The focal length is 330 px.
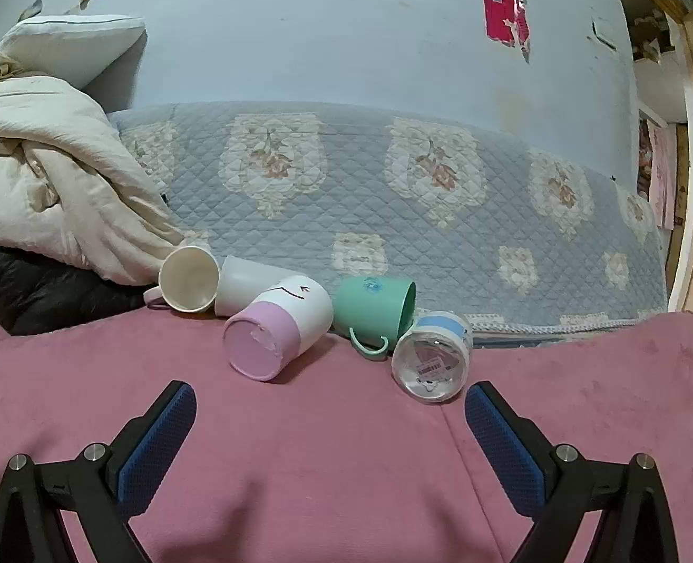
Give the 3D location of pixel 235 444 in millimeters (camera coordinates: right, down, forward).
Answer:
(-76, 112, 193)

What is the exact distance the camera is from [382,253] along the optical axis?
1.702 feet

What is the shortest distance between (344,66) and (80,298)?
2.063ft

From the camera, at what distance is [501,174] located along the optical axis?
537 mm

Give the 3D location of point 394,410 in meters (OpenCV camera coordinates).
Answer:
(0.046, 0.120, 0.283)

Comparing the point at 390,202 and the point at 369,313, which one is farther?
the point at 390,202

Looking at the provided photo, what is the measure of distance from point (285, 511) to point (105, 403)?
0.154 m

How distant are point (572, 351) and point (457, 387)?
0.266 meters

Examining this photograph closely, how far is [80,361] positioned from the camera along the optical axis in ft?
0.706

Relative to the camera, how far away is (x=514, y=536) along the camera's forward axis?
0.479 ft

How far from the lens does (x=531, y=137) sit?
60.3cm

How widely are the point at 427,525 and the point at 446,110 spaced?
69.2cm

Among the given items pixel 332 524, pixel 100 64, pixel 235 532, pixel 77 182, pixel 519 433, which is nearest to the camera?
pixel 519 433

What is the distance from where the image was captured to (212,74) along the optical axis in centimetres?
56.1

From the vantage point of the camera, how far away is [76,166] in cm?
27.6

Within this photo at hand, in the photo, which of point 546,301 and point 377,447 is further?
point 546,301

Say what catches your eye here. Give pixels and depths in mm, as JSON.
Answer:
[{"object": "green mug", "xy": [377, 307], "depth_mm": 369}, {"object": "cream mug", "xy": [189, 278], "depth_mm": 371}, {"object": "grey quilted cover", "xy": [411, 186], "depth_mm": 530}, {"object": "pink blanket", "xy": [332, 461], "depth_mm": 201}, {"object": "white cup", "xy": [247, 283], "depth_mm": 371}]

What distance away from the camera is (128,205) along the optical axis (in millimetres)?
347
